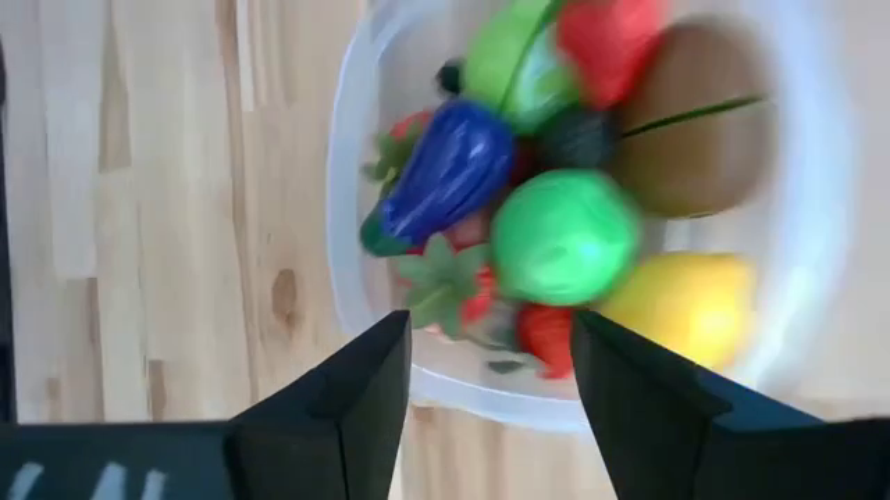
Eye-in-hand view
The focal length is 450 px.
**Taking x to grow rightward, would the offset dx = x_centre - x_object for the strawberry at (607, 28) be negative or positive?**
Negative

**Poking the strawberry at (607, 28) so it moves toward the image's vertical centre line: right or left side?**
Right

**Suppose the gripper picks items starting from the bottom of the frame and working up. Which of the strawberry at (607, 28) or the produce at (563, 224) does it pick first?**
The produce

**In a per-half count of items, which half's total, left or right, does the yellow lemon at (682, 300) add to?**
Right

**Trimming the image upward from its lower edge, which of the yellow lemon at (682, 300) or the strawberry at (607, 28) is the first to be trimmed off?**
The yellow lemon

